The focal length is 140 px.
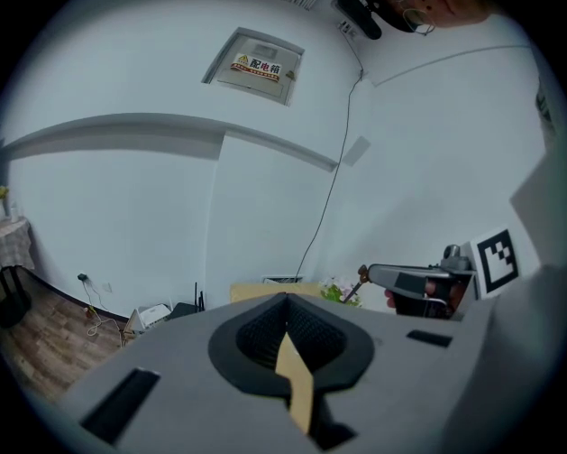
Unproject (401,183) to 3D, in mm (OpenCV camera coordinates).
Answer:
(570, -209, 518)

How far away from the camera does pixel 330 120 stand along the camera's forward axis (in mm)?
680

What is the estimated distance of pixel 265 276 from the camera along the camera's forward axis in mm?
836

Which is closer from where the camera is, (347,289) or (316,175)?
(347,289)

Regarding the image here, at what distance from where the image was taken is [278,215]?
768 millimetres

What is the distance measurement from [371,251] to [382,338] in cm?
73.1

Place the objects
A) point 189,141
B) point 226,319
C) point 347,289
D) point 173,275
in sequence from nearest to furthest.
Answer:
point 226,319
point 347,289
point 189,141
point 173,275

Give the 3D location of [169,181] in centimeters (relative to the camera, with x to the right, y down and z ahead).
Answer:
(-62.2, -24.4, 59.2)

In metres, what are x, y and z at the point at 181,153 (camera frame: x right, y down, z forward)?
(-0.552, -0.395, 0.584)

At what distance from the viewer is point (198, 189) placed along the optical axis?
2.173 ft

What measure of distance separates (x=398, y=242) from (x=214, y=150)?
104.5cm

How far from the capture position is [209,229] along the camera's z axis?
25.47 inches

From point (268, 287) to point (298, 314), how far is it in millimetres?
625

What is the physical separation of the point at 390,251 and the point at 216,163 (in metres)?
1.004

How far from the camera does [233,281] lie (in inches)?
29.97

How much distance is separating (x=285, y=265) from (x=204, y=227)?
0.552 metres

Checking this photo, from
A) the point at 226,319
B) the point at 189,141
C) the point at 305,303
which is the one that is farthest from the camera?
the point at 189,141

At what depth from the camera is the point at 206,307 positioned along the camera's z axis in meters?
0.735

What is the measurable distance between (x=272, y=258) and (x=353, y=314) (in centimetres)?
77.3

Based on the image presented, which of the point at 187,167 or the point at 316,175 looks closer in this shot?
the point at 187,167

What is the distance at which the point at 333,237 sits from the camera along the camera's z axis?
0.901 m

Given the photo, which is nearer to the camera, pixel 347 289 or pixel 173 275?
pixel 347 289

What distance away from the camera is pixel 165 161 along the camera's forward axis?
1.831 ft
